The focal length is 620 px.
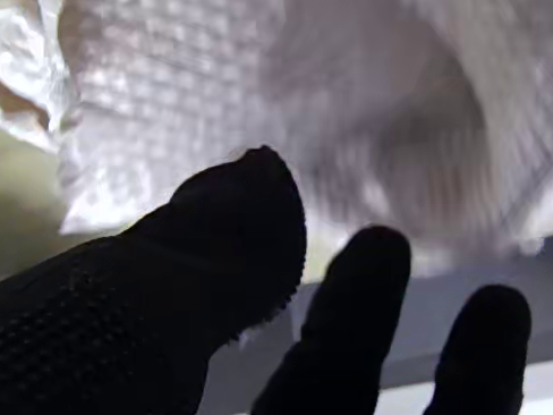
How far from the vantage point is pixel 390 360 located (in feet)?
1.584

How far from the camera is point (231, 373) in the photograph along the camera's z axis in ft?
1.776

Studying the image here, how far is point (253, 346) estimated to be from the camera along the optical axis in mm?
540

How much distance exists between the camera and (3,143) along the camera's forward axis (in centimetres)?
20.0

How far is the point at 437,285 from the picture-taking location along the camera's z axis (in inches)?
18.50

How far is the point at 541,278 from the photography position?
43.2cm

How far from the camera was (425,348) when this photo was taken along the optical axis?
1.541ft
